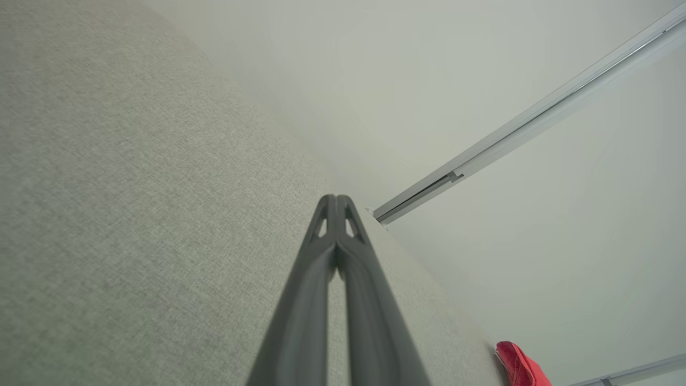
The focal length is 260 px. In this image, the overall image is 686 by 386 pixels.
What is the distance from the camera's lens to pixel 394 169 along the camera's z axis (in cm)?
72.5

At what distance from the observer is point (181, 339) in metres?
0.148

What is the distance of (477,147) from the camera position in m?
0.660

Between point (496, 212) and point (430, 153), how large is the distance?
0.851 feet

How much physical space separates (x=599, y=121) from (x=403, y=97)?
455mm

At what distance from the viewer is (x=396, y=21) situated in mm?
570

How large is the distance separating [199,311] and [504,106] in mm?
699

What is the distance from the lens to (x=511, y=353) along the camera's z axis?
481 millimetres

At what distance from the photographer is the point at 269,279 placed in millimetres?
212

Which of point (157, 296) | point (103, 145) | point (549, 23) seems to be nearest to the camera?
point (157, 296)

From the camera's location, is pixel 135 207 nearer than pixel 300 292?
No

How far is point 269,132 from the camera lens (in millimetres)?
358

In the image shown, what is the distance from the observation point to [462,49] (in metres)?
0.571

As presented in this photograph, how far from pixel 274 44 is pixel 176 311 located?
643mm

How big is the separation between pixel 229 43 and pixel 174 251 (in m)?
0.651

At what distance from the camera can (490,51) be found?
0.564m

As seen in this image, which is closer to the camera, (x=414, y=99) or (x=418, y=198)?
(x=414, y=99)

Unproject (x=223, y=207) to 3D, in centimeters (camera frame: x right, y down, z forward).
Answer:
(-10.0, 1.8, 22.0)

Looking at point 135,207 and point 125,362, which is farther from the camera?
point 135,207

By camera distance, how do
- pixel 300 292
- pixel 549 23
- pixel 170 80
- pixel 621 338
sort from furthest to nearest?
pixel 621 338 → pixel 549 23 → pixel 170 80 → pixel 300 292

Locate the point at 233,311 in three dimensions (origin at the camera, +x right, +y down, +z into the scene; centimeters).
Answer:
(-7.5, 8.6, 17.8)

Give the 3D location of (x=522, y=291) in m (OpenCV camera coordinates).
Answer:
(0.582, 0.344, 0.835)

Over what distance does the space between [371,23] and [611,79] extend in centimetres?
54.3
